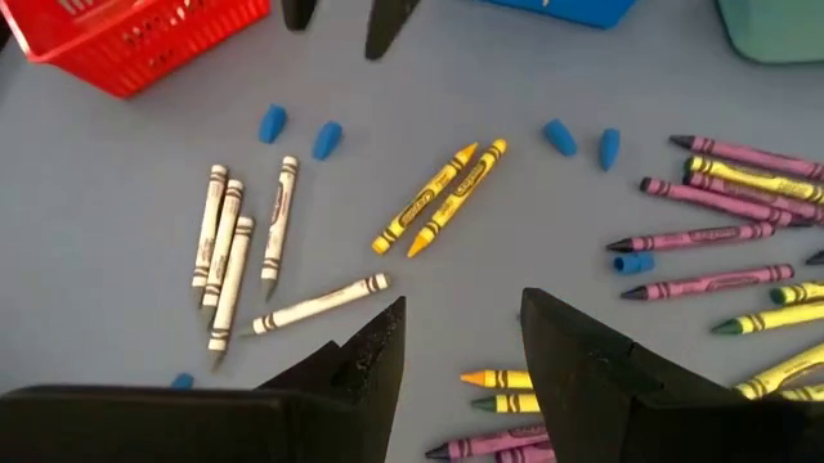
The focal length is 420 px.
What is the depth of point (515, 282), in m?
0.234
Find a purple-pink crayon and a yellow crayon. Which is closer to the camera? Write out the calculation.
Purple-pink crayon: pixel (730, 281), depth ~ 22.3 cm
Yellow crayon: pixel (430, 190), depth ~ 24.6 cm
Comparison: 22.3 < 24.6
Answer: purple-pink crayon
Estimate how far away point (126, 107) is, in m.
0.285
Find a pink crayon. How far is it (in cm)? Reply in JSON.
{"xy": [531, 435], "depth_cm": 20.6}
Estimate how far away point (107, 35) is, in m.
0.240
